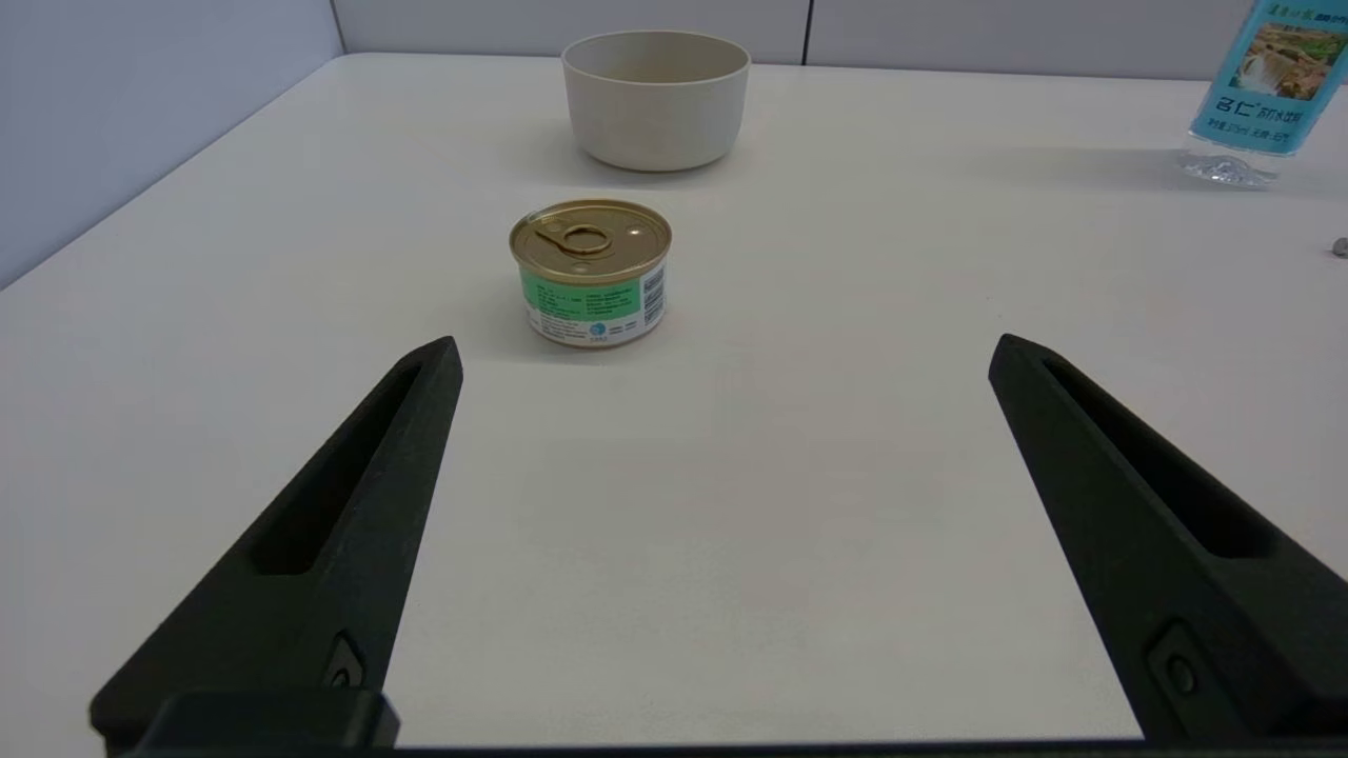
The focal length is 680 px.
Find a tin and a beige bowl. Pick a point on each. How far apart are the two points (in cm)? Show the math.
Tin: pixel (591, 272), depth ≈ 27.2 cm
Beige bowl: pixel (655, 99), depth ≈ 37.2 cm
Difference in the image plane ≈ 11.4 cm
Depth difference = 37.2 - 27.2 = 10.0 cm
Distance = sqrt(difference in the image plane^2 + depth difference^2) = sqrt(11.4^2 + 10.0^2) = 15.2 cm
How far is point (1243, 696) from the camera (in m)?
0.065
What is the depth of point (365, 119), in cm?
48.6
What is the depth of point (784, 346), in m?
0.295
